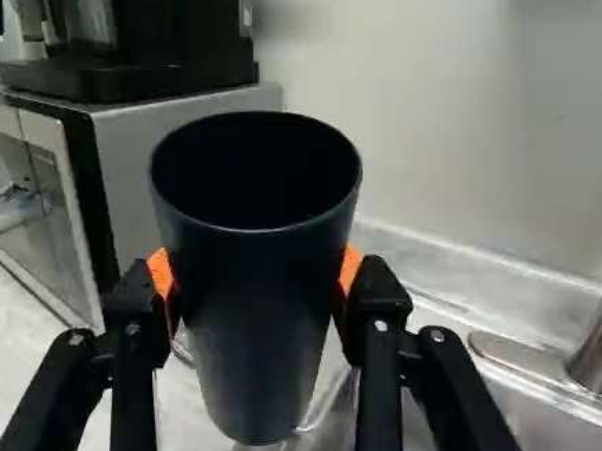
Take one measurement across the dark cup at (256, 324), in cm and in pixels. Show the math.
Physical size ≈ 16.7 cm
Opposite edges: (256, 112), (256, 443)
Size in the image = 443 − 112 = 331 px
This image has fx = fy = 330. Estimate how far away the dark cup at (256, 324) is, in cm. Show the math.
Depth = focal length × physical size / size in the image = 330 × 16.7 / 331 = 16.6 cm
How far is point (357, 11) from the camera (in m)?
0.52
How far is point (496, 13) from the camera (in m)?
0.42
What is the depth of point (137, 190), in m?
0.36
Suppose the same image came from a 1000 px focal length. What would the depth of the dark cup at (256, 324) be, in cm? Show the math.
Depth = focal length × physical size / size in the image = 1000 × 16.7 / 331 = 50.5 cm
